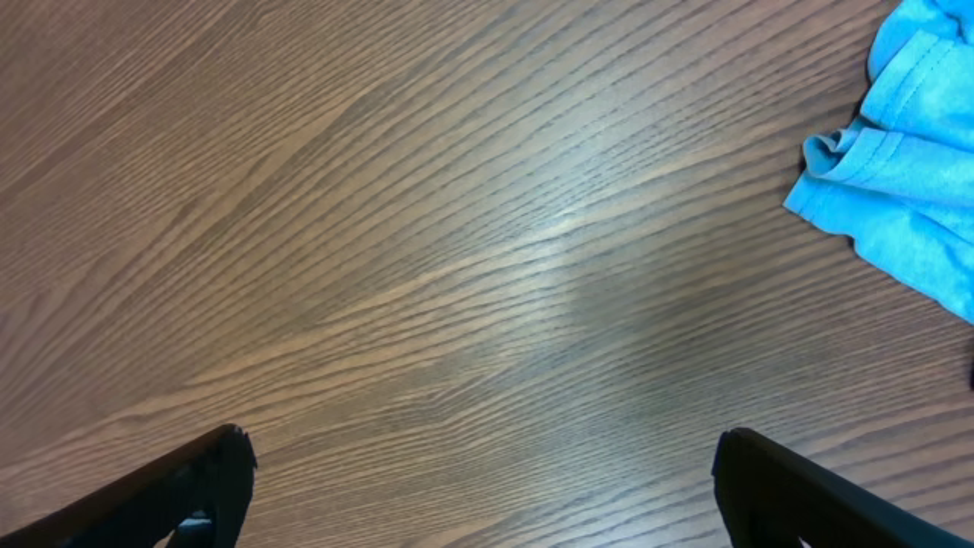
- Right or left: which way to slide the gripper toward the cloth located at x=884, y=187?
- right
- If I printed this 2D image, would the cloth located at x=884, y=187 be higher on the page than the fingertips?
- yes
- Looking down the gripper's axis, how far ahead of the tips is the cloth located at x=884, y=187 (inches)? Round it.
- 5 inches
